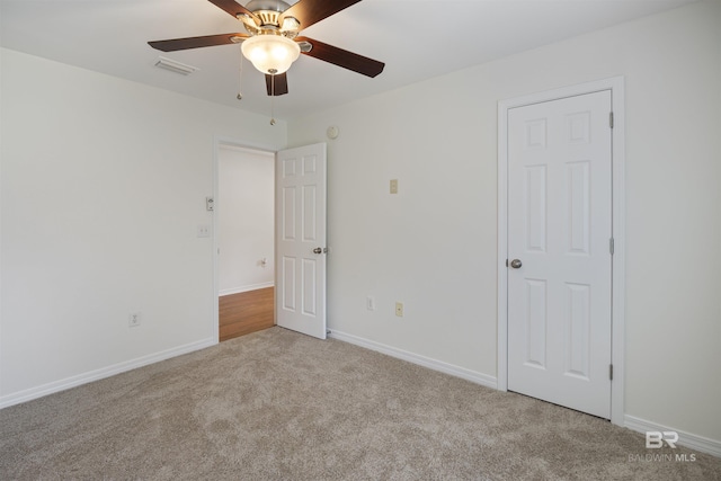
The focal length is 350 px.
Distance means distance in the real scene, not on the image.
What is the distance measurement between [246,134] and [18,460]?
9.73 feet

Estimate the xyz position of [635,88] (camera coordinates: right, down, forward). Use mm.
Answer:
(1585, -875, 1993)

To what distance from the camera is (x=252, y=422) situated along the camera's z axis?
2109 mm

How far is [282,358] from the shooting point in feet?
10.1

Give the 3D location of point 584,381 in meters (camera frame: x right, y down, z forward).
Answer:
(1.41, 0.89, 2.18)

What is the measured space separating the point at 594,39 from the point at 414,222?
167 cm

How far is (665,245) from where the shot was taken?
1930 mm

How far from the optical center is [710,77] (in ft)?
5.91

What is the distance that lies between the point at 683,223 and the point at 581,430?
4.23ft

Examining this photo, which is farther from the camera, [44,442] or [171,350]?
[171,350]

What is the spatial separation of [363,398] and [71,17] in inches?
114

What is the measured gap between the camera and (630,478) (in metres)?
1.65

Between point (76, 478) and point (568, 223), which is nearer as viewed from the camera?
point (76, 478)

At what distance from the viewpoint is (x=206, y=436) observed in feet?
6.49

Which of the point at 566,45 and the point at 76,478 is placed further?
the point at 566,45

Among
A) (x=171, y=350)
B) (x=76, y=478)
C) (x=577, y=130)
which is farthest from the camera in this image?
(x=171, y=350)

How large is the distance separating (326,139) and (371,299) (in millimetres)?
1713

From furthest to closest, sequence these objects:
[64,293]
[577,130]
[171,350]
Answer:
1. [171,350]
2. [64,293]
3. [577,130]

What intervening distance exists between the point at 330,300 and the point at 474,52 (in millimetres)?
2570

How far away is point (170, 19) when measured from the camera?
1.93m

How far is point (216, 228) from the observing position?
3416 mm

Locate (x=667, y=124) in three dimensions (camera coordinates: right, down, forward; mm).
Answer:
(1692, -639, 1908)

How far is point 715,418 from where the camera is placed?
1.82 meters
